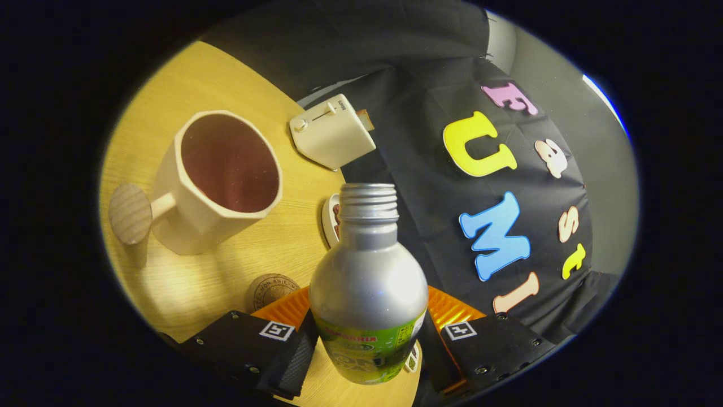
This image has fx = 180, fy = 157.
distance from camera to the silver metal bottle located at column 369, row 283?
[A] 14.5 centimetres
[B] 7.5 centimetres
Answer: B
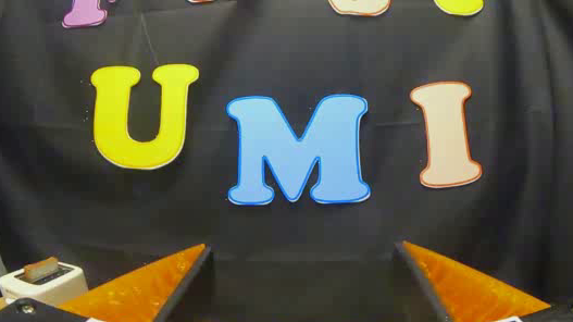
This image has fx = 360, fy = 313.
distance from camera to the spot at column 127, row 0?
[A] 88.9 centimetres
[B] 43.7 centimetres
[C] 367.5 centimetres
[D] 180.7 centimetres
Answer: A
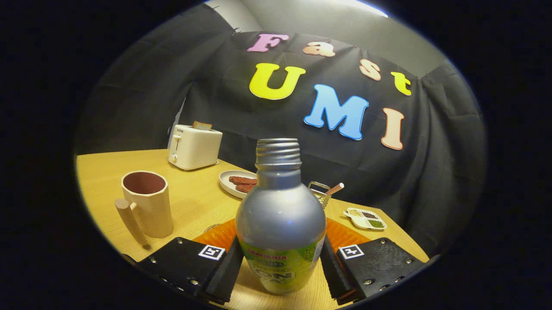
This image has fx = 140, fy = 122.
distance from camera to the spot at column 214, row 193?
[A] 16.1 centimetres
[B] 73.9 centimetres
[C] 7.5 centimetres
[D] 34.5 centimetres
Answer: D
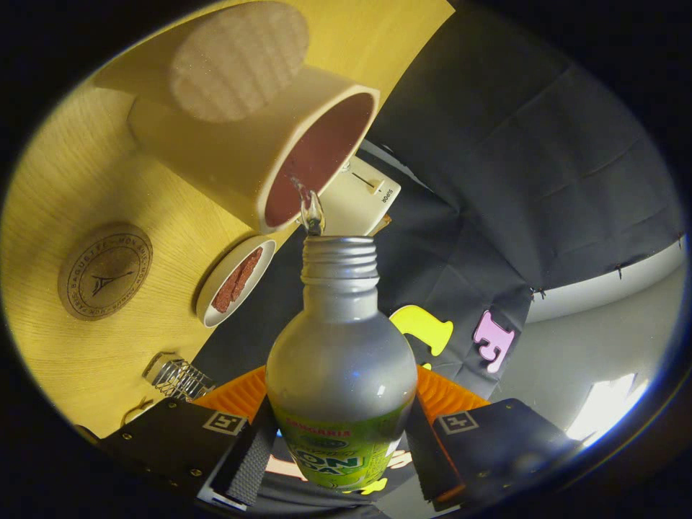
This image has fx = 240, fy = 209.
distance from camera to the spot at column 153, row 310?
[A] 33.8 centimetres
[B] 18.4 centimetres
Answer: B
